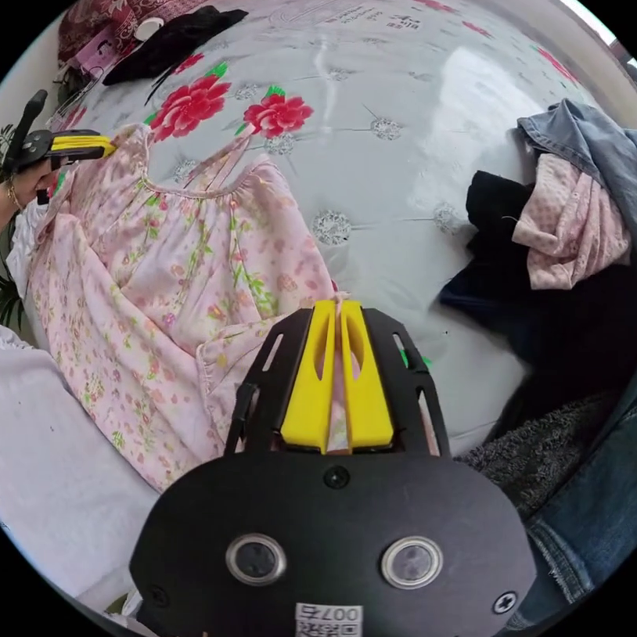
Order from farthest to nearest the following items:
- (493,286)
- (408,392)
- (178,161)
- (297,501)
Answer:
1. (178,161)
2. (493,286)
3. (408,392)
4. (297,501)

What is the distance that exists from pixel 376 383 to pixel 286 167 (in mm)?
210

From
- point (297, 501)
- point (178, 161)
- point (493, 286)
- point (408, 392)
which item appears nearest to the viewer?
point (297, 501)

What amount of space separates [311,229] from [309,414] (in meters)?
0.162

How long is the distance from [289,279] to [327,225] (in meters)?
0.060

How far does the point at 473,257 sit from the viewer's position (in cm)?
17.2

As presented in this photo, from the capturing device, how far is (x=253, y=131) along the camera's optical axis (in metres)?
0.185

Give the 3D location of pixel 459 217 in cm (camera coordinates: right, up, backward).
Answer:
(13.8, 9.7, -17.4)

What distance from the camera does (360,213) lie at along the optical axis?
182 millimetres

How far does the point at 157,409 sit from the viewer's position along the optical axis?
210 mm

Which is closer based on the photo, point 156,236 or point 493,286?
point 493,286

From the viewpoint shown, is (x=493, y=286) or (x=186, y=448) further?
(x=186, y=448)

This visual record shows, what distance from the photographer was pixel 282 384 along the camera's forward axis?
0.248ft

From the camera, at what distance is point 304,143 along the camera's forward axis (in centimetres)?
18.2

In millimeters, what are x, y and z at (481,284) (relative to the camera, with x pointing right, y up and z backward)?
(144, 29, -161)

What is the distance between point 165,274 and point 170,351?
0.256 feet

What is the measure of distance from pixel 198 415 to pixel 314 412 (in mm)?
189

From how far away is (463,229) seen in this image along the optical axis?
0.573 ft

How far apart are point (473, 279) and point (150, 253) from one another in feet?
1.048

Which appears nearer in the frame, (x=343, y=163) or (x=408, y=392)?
(x=408, y=392)

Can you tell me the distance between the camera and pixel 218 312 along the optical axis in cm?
19.3

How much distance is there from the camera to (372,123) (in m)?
0.175

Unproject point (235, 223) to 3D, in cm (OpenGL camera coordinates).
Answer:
(-7.7, 8.7, -18.5)
